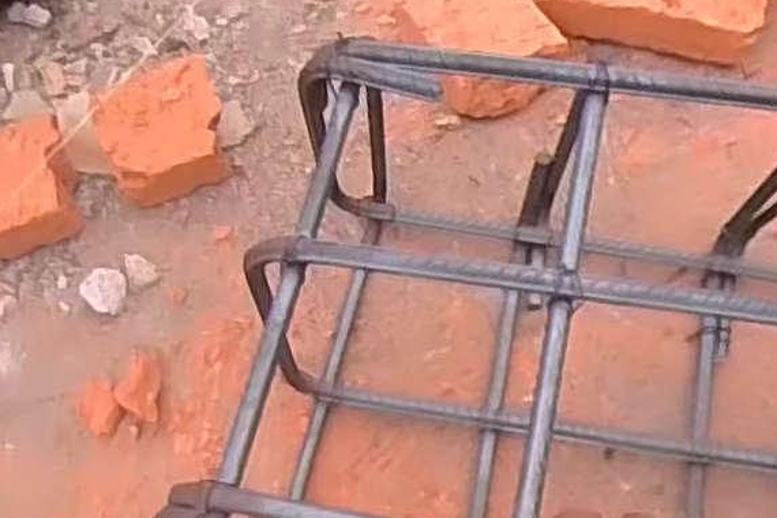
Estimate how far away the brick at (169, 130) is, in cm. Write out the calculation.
Endpoints: (140, 72), (188, 194)
Physical size ≈ 9.1 cm
Apparent size = √((188 − 140)² + (194 − 72)²) = 131 px
Focal length ≈ 940 px
Depth = focal length × physical size / apparent size = 940 × 9.1 / 131 = 65.3 cm
